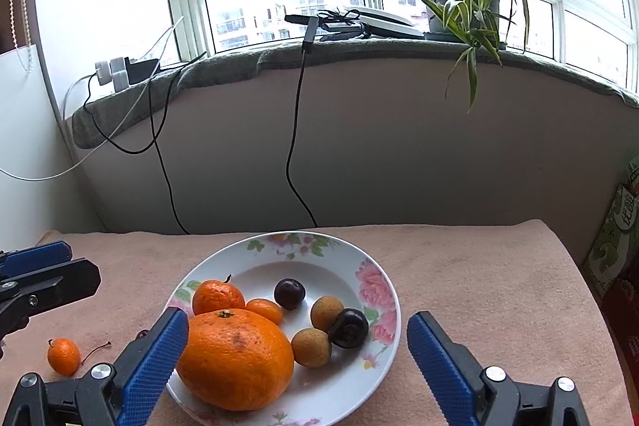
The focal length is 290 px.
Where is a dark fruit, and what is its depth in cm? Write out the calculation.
Location: (349, 331)
Endpoints: (339, 347), (361, 311)
Span in pixels = sqrt((361 - 339)**2 + (347 - 311)**2) = 42 px
Actual span ~ 2.7 cm
Distance from the camera = focal length * actual span / span in pixels = 290 * 2.7 / 42 = 18.6 cm
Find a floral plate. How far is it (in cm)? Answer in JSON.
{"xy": [329, 265], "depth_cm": 23.9}
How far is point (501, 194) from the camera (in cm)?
39.2
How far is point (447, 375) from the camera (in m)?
0.073
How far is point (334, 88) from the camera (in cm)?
34.7
